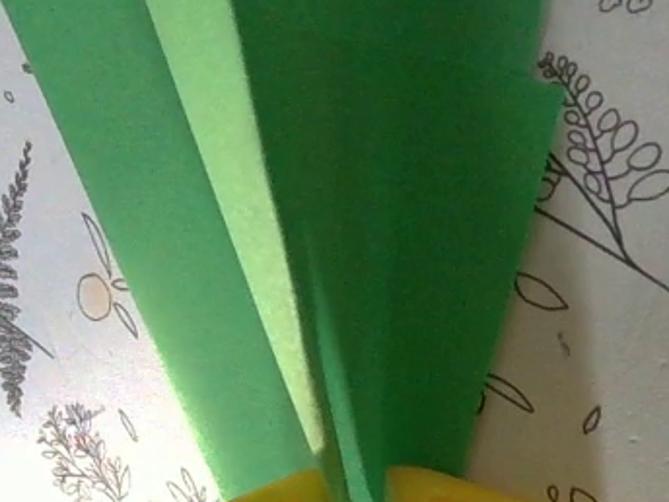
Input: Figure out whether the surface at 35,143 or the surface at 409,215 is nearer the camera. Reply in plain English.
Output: The surface at 409,215 is nearer the lens.
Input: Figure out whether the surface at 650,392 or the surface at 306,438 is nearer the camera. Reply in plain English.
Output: The surface at 650,392 is nearer the lens.
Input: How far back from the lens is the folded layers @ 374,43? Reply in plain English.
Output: 0.086 m from the camera.
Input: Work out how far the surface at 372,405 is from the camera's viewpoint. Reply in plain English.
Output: About 0.090 m from the camera.
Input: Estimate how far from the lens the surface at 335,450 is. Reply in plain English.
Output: About 0.089 m from the camera.
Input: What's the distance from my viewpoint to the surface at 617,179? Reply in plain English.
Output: Its depth is about 0.077 m.
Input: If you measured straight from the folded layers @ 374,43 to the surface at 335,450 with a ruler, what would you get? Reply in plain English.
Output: Looks like 0.047 m.
